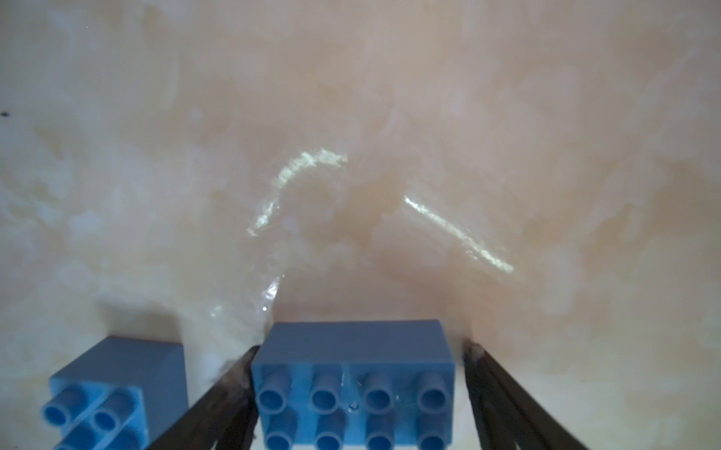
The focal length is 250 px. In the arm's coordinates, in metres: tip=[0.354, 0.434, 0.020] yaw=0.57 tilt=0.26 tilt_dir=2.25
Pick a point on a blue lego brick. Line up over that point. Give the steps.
Blue lego brick: pixel (353, 374)
Spot straight below the gripper: (360, 365)
Offset right in the image ≈ -0.002 m
Offset up in the image ≈ 0.011 m (as if seen from straight overhead; perspective puts the point's pixel below the landing spot)
Image right, in the arm's axes = (cos(yaw), sin(yaw)) = (cos(0.57), sin(0.57)) = (0.842, 0.540)
Image up, in the arm's axes = (-sin(yaw), cos(yaw)) = (-0.540, 0.842)
Move = offset right × image right + offset up × image up = -0.002 × (0.842, 0.540) + 0.011 × (-0.540, 0.842) = (-0.008, 0.008) m
Target = tip + move = (0.354, 0.434) + (-0.008, 0.008) = (0.346, 0.442) m
Length of the move = √((-0.008)² + 0.008²) = 0.011 m
Lined up to begin with (within 0.02 m)? 0.011 < 0.02, so yes
